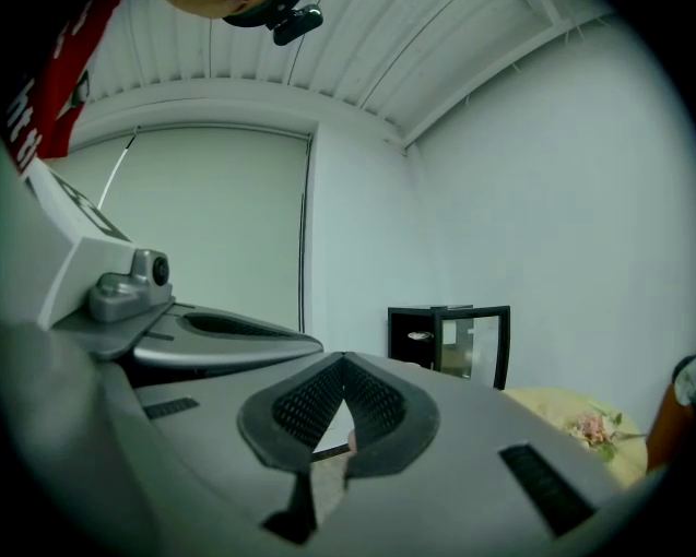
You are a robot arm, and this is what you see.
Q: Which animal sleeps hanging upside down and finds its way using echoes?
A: Many bats sleep upside down and navigate using echoes.
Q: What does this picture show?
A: It is a wide-angle view from a grey gripper in a white room, with an open black-framed cabinet or small fridge and a pale yellow round surface holding something pink and green.
Q: Need depth of the spot at pixel x=237, y=267 from the camera. Use inches.
A: Close to 37.4 inches.
Q: How far back is the spot at pixel x=396, y=170 relative to the spot at pixel x=283, y=240, as seen by the camera? Use inches.
A: The gap is 12.6 inches.
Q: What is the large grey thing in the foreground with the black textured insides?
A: It looks like the gripper that the camera is mounted on.
Q: Say whether the fridge at x=449, y=341 is located less than 37 inches from the camera that shot this.
A: yes
Q: Is the spot at pixel x=258, y=312 in excess of 70 inches from the lens?
A: no
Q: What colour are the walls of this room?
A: The walls are white.
